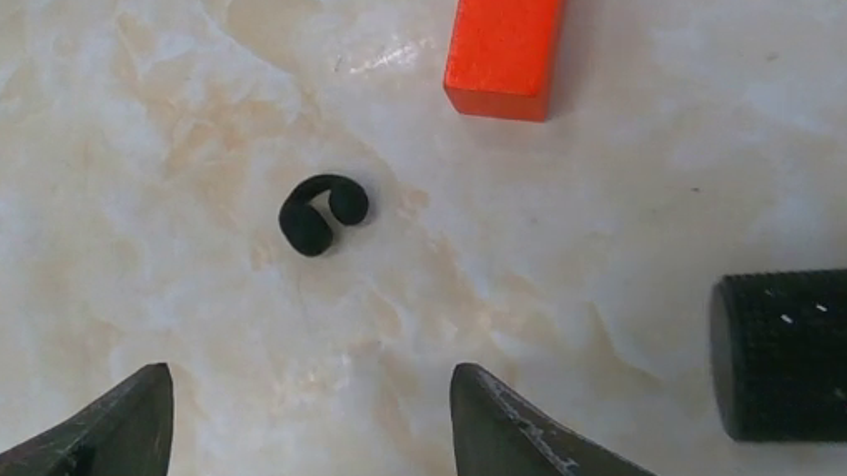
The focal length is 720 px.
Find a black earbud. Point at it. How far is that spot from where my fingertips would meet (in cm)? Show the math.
Where the fingertips would meet: at (312, 379), depth ≈ 14.9 cm
Black earbud: at (308, 233), depth ≈ 21.3 cm
Forward = object depth - fingertip depth = 21.3 - 14.9 = 6.4 cm
Right of the fingertips ≈ -0.3 cm
Down from the fingertips ≈ -3.4 cm
Straight-line distance = √(forward² + right² + down²) = √(6.4² + (-0.3)² + (-3.4)²) = 7.3 cm
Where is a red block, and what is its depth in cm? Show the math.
Pixel: (500, 65)
Opposite edges: (460, 0), (560, 16)
Size in the image = √((560 - 460)² + (16 - 0)²) = 101 px
True size ≈ 2.6 cm
Depth = focal length · true size / size in the image = 720 · 2.6 / 101 = 18.5 cm
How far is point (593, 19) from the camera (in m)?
0.20
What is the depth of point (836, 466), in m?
0.17
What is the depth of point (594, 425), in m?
0.19
